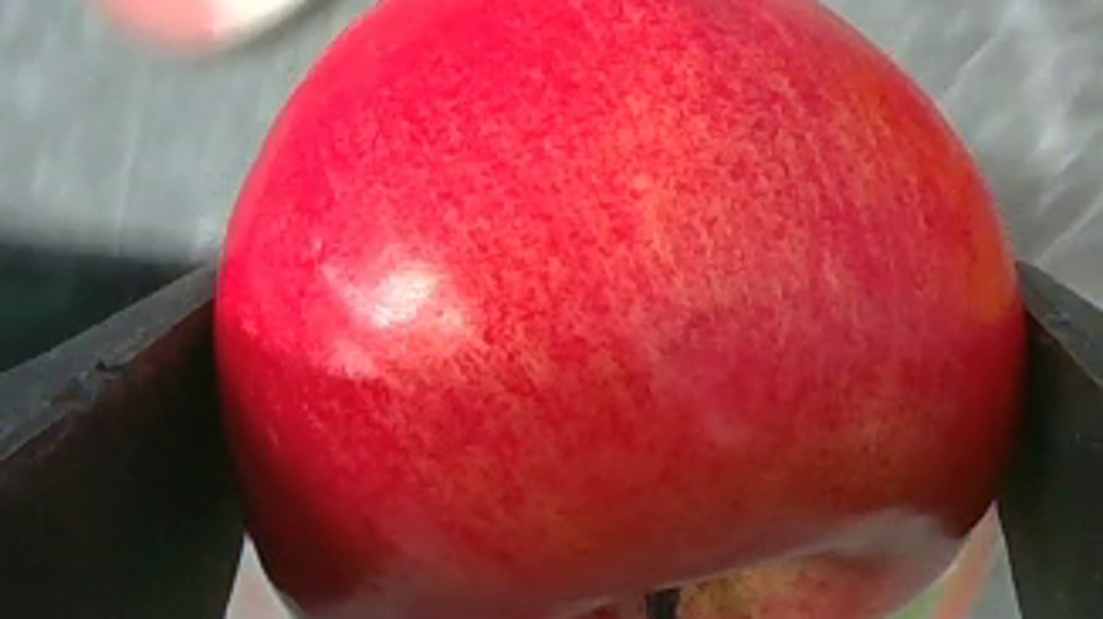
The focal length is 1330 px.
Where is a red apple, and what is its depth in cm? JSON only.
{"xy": [620, 306], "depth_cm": 10.4}
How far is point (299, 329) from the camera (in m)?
0.111
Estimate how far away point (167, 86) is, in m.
0.605
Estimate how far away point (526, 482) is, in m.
0.103
